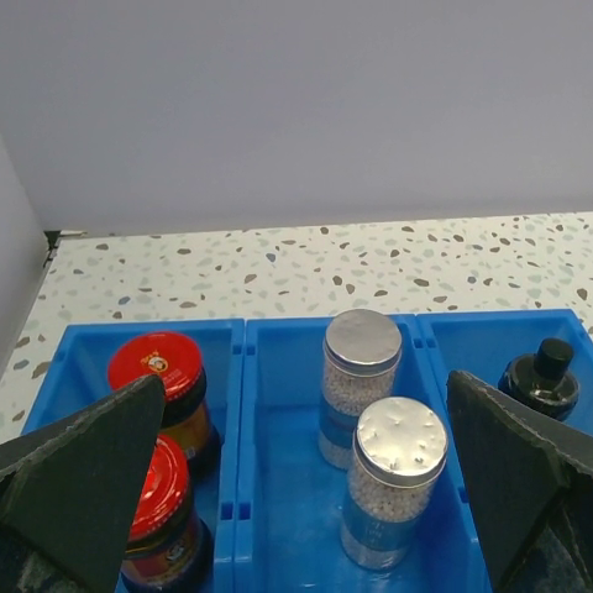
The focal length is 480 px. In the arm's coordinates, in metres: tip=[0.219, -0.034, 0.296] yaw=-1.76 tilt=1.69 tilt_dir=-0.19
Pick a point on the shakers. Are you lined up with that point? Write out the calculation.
Shakers: pixel (400, 441)
Where the gripper would land, going straight down: below the picture
Gap right in the picture ≈ 0.055 m
Gap up in the picture ≈ 0.067 m
Picture right, in the arm's axes = (cos(yaw), sin(yaw)) = (cos(-1.76), sin(-1.76)) = (-0.188, -0.982)
Picture up, in the arm's axes = (-sin(yaw), cos(yaw)) = (0.982, -0.188)
Move = gap right · picture right + gap up · picture up = 0.055 · (-0.188, -0.982) + 0.067 · (0.982, -0.188) = (0.055, -0.067) m
Goal = tip + move = (0.219, -0.034) + (0.055, -0.067) = (0.274, -0.101) m
Distance to move = √(0.055² + (-0.067)²) = 0.087 m
Lined up (within 0.02 m)? 0.087 ≥ 0.02, so no
